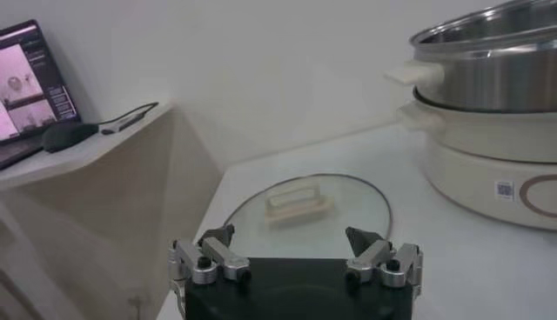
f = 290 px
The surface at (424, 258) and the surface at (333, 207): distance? Around 16.2 cm
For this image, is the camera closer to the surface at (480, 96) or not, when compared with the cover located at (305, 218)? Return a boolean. True
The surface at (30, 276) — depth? Around 84.0 cm
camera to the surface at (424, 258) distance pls Around 33.8 cm
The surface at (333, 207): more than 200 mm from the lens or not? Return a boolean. True
